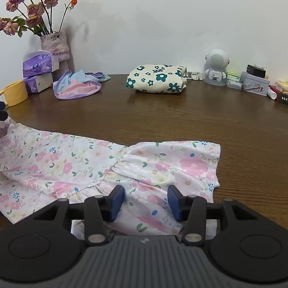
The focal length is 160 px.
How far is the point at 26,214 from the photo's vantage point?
5.22 inches

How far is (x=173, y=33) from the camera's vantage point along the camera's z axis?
516mm

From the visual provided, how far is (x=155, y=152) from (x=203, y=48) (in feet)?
1.818

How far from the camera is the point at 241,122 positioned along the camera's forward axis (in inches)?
11.66

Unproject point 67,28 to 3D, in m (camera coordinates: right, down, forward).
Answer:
(-0.363, -0.550, 0.581)

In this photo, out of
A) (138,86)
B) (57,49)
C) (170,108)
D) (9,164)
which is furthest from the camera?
(57,49)

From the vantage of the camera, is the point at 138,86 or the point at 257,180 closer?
the point at 257,180

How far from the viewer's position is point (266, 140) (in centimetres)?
24.4

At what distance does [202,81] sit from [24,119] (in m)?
0.580

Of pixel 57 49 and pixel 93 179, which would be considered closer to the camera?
pixel 93 179

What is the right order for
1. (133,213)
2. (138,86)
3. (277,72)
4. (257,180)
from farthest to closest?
(277,72)
(138,86)
(257,180)
(133,213)

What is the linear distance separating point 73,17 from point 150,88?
22.67 inches

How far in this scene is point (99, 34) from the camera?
57.9 cm

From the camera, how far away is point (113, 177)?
0.485 feet

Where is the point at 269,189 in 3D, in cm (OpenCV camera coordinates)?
(15.7, 5.6, 15.8)

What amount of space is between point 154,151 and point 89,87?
386 mm

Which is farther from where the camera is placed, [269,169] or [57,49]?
[57,49]

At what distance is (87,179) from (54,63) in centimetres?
59.1

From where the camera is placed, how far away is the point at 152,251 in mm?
48

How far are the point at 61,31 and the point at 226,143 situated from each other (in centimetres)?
75.0

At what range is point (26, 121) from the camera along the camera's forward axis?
13.21 inches

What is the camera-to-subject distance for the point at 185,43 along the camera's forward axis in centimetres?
52.4

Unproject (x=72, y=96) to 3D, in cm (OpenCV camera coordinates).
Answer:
(-20.3, -13.6, 42.6)
